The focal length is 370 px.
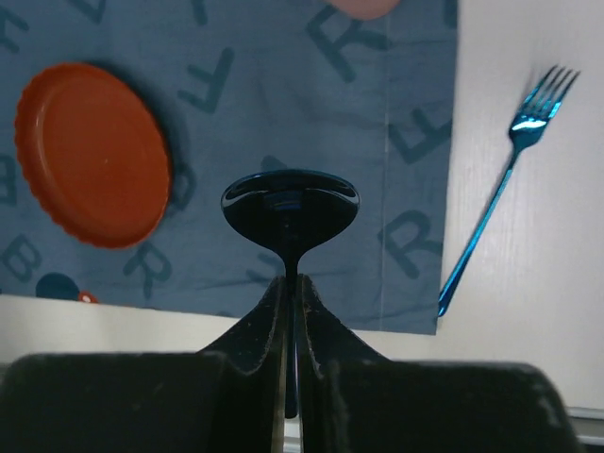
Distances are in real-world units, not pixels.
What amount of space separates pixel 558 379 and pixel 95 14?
526mm

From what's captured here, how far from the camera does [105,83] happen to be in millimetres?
334

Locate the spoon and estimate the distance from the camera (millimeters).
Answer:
[290,203], 133 millimeters

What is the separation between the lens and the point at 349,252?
13.27 inches

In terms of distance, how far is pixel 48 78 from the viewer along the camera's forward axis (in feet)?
1.103

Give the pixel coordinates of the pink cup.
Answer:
(363, 6)

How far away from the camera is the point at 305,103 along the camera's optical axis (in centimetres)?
30.6

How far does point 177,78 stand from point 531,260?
340mm

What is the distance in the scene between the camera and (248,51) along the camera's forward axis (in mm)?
304

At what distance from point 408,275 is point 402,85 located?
160 mm

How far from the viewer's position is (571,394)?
329 mm

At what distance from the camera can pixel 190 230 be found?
0.369 meters

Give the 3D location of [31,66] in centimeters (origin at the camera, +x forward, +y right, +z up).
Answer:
(35.3, -26.1, 15.8)

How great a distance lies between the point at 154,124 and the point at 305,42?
0.494ft

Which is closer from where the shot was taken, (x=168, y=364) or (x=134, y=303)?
(x=168, y=364)

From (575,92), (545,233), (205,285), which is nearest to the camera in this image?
(575,92)

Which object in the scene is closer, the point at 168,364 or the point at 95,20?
the point at 168,364

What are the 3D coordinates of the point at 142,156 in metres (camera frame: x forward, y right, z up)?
(0.352, -0.152, 0.070)

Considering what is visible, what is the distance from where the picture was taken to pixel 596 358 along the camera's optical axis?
31.5cm
